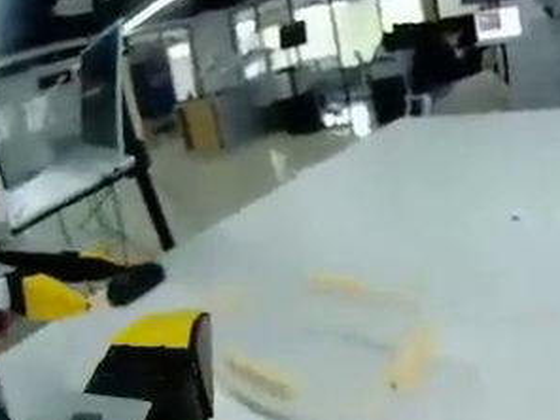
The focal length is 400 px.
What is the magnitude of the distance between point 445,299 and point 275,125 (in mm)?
4915

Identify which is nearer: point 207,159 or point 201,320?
point 201,320

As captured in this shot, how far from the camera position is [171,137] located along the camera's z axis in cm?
550.1

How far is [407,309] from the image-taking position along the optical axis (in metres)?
0.38

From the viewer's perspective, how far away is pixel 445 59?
7.856 feet

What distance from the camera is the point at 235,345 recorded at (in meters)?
0.41

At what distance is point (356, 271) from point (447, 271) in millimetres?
109

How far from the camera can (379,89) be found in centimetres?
400.0

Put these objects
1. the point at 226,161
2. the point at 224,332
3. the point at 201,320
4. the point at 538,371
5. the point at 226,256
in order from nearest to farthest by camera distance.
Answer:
1. the point at 201,320
2. the point at 538,371
3. the point at 224,332
4. the point at 226,256
5. the point at 226,161

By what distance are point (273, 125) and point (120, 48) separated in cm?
457.8

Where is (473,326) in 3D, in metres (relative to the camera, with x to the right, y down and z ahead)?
(0.164, 0.112, 0.322)

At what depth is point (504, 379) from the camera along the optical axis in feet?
0.84

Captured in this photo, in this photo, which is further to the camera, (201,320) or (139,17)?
(139,17)

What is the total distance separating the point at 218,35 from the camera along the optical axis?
17.477ft

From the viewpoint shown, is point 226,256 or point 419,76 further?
point 419,76

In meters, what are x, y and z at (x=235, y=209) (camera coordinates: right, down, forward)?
(-0.340, 0.000, 3.057)

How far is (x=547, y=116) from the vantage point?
2.607 feet

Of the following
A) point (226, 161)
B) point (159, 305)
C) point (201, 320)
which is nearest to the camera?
point (201, 320)

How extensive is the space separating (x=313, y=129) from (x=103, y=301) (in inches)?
178.68

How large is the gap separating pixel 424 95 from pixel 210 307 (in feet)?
7.22

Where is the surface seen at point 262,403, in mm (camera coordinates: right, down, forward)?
(-26, 167, 321)

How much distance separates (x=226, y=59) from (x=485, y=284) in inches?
220.54

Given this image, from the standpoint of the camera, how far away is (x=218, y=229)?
71.3 centimetres
